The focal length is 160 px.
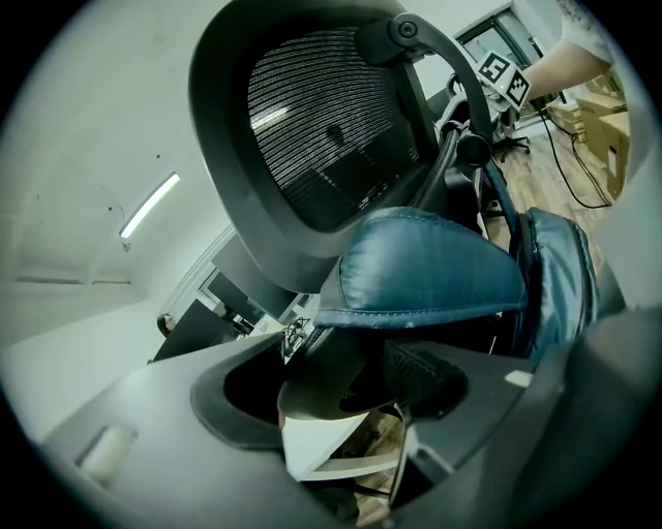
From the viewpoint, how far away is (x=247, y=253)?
477 mm

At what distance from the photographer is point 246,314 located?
2.661 feet

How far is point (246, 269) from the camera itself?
0.46 meters

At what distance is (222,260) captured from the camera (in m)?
0.43

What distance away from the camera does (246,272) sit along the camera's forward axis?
0.46 m

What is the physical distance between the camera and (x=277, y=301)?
1.593ft
